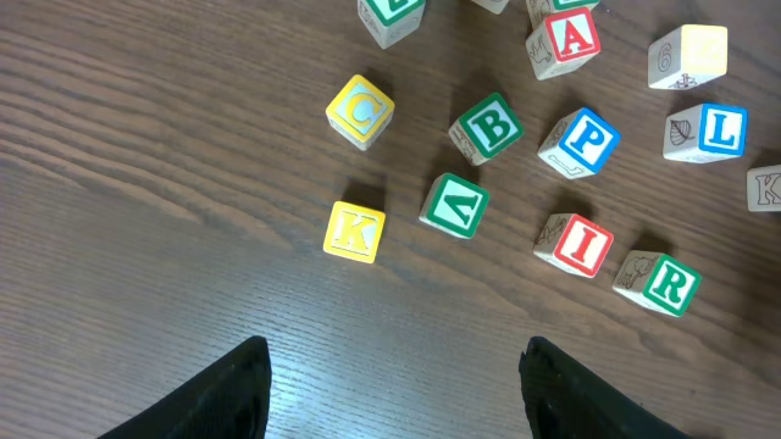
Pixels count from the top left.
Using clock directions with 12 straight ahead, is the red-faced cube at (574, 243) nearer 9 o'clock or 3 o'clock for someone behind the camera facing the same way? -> 3 o'clock.
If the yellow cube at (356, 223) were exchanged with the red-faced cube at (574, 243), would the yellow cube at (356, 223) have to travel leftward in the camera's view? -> No.
